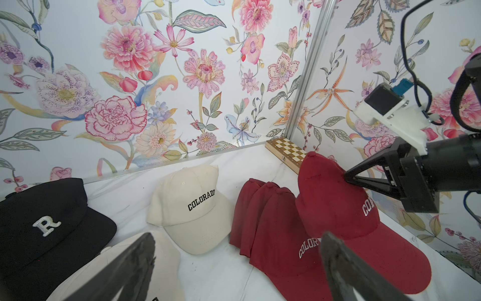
> Pushing a blind up over this picture from the bottom, which disappears first: the cream fabric cap near x=189, y=208 or the maroon cap near x=284, y=255?
The maroon cap
> If you edit the photo so the maroon cap near x=284, y=255 and the cream fabric cap near x=189, y=208 trade places, would the cream fabric cap near x=189, y=208 then be on the left or right of the maroon cap near x=284, y=255?
Right
> After turning the image 90 degrees counterclockwise, is the cream fabric cap near x=189, y=208 below or above the maroon cap near x=284, y=255?
Below
> Which of the cream fabric cap near x=189, y=208 or the maroon cap near x=284, y=255 sits with a smaller gap to the image's upper border?
The cream fabric cap
